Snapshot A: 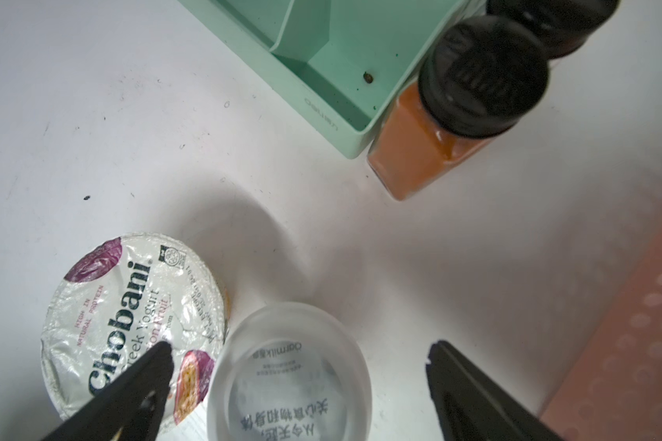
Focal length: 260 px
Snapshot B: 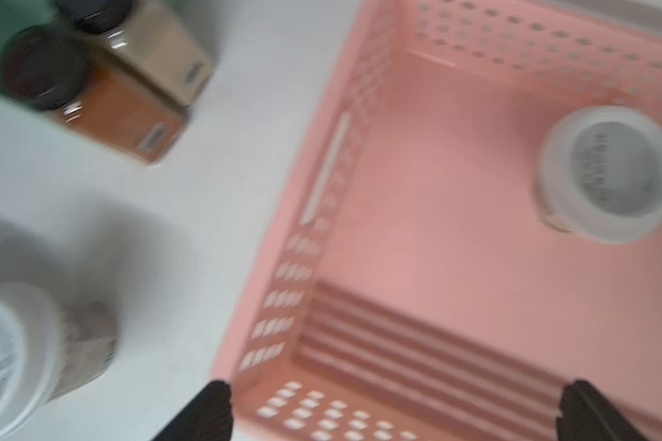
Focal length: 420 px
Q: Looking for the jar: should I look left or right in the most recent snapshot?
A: left
